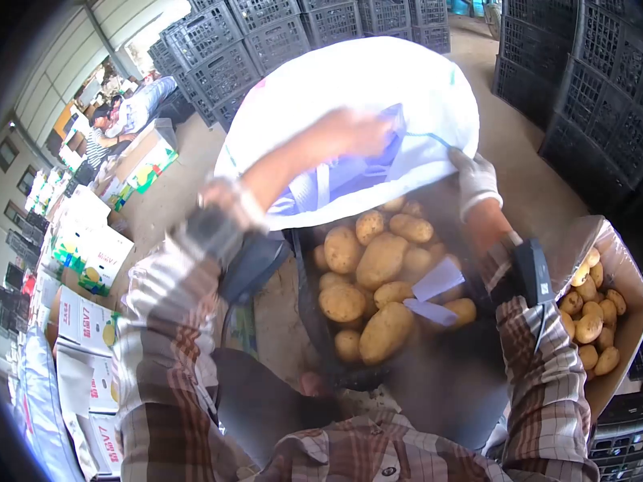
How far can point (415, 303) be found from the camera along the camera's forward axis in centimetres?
43.5

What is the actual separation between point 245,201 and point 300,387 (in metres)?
0.655

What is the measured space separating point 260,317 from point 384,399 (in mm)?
518

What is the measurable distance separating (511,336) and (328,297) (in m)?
0.358

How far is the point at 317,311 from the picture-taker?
495 millimetres

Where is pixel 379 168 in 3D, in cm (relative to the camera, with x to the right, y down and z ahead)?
(11.5, -14.8, 48.0)

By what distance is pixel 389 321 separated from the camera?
1.393ft

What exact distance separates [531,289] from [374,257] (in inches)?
14.08

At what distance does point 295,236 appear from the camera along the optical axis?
23.05 inches

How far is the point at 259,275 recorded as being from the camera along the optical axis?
0.665 ft

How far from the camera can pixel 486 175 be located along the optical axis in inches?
10.51

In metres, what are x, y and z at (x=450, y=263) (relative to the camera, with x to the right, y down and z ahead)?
(0.255, 0.043, 0.440)

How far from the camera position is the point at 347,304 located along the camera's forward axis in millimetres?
474

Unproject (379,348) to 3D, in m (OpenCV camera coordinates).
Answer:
(0.105, 0.198, 0.417)

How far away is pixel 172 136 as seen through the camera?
1.495 m

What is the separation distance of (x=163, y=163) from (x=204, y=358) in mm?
1923

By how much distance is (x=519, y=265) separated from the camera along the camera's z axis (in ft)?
0.645

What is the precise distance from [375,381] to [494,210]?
37.0cm
